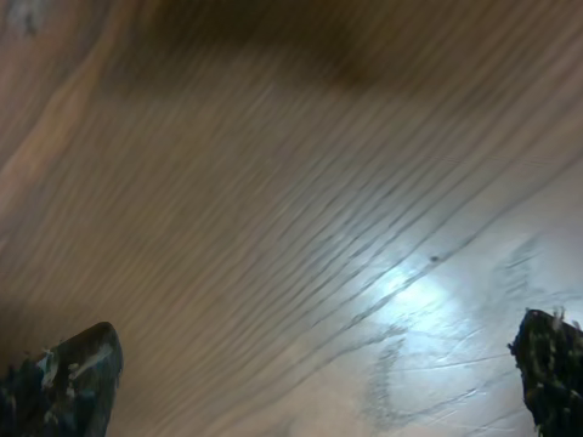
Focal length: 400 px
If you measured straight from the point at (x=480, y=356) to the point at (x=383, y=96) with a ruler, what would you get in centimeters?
roughly 13.2 centimeters
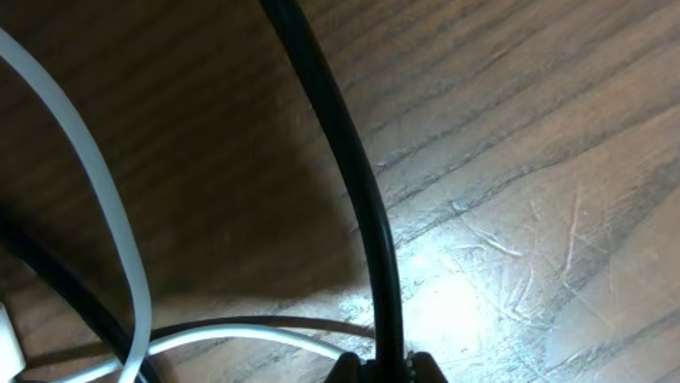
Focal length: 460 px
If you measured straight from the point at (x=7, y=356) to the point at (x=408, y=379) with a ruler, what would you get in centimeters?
roughly 8.5 centimeters
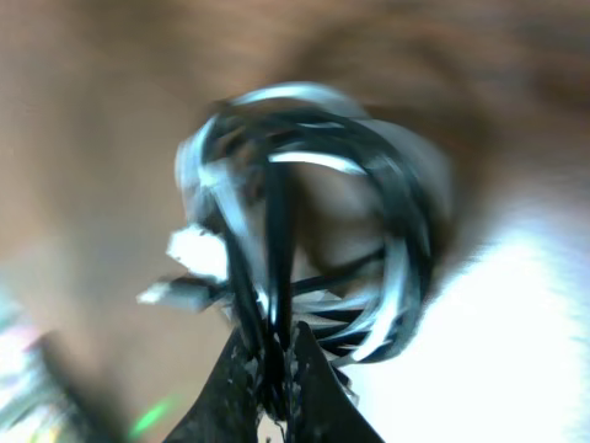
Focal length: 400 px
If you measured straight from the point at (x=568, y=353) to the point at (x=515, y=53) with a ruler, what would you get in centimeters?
roughly 8.3 centimeters
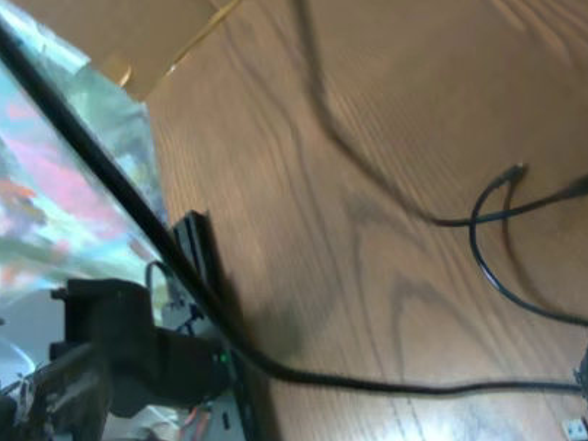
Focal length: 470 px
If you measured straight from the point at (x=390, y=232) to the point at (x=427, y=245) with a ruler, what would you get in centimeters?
roughly 3.8 centimeters
